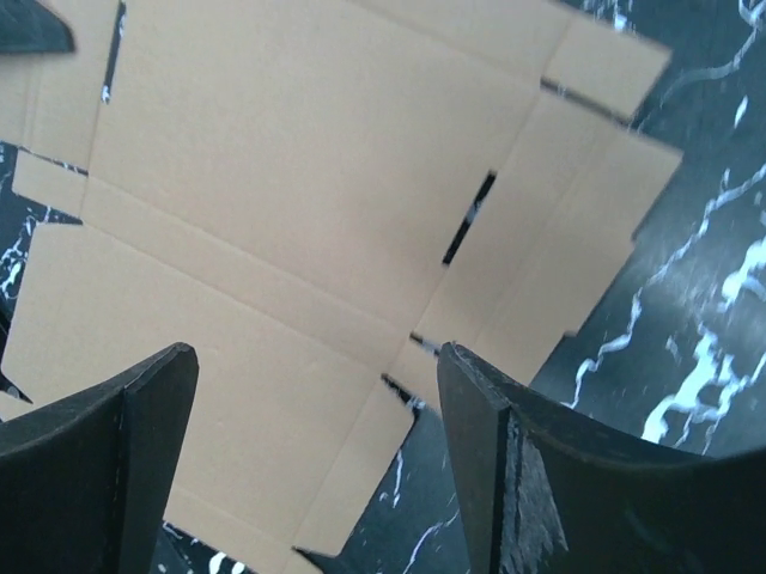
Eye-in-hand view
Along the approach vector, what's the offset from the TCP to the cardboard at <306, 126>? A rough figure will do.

0.14 m.

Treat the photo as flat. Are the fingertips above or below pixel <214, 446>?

Above.

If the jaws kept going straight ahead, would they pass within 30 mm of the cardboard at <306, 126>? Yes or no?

Yes.

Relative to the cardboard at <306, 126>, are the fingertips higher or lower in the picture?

Lower.

